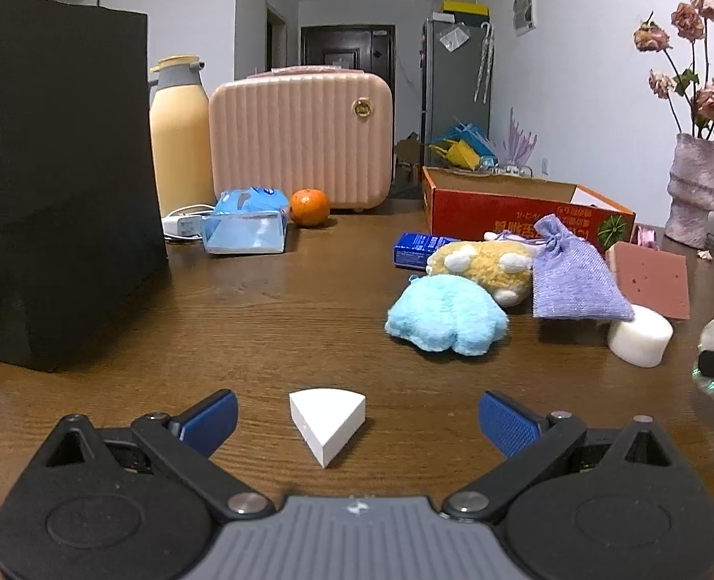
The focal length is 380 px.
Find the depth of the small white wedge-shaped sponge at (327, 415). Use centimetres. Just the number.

19.3

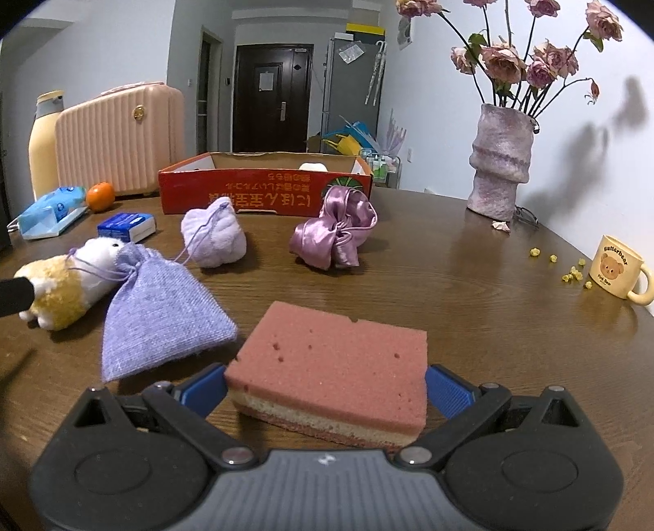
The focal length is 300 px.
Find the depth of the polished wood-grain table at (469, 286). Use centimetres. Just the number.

30.1

